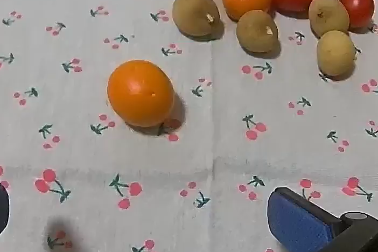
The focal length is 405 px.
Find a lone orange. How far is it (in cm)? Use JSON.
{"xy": [140, 94], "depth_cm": 19.7}
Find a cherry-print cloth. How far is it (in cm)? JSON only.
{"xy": [34, 36], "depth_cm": 25.6}
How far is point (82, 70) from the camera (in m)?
0.240
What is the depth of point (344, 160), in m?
0.203
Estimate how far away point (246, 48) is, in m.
0.241
